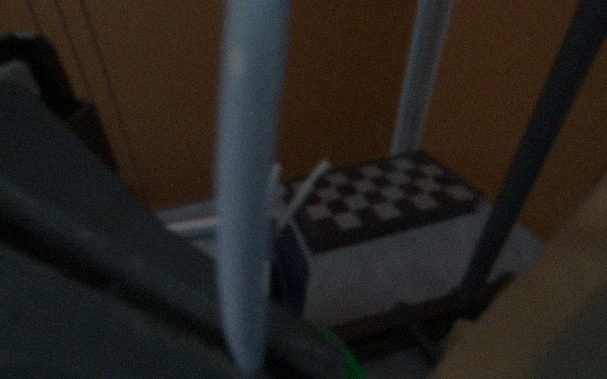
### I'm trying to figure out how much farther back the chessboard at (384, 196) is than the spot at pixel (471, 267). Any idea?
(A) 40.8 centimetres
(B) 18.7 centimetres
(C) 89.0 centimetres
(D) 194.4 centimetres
(B) 18.7 centimetres

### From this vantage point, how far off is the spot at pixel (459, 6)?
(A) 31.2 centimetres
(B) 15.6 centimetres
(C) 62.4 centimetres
(C) 62.4 centimetres

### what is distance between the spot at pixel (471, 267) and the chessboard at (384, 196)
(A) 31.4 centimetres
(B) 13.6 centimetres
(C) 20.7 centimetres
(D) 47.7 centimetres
(C) 20.7 centimetres

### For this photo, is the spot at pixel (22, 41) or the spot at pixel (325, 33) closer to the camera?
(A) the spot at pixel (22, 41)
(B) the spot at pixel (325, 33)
(A) the spot at pixel (22, 41)

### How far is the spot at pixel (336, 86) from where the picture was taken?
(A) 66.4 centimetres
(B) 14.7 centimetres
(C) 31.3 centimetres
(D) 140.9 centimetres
(A) 66.4 centimetres

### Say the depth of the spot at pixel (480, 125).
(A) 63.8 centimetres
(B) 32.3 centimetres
(A) 63.8 centimetres

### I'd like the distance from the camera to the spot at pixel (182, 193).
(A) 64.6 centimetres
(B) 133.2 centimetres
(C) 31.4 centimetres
(A) 64.6 centimetres

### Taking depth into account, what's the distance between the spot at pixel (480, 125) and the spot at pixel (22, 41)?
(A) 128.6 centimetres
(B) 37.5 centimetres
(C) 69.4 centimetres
(C) 69.4 centimetres

